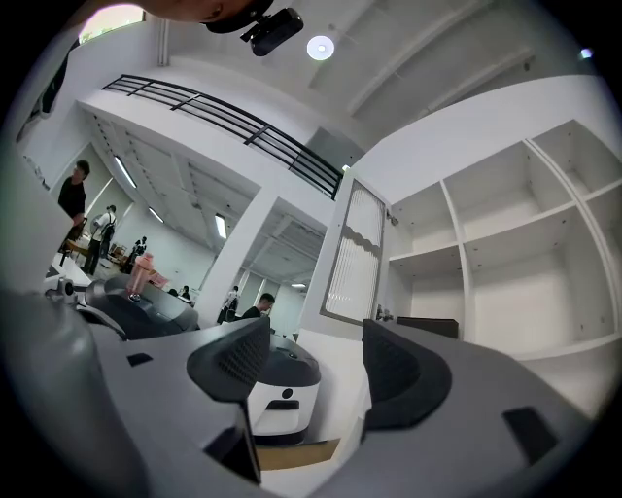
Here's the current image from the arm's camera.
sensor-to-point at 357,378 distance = 610 mm
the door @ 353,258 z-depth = 470 mm
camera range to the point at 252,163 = 1545 mm
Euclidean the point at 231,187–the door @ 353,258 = 2413 mm
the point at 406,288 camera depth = 596 mm
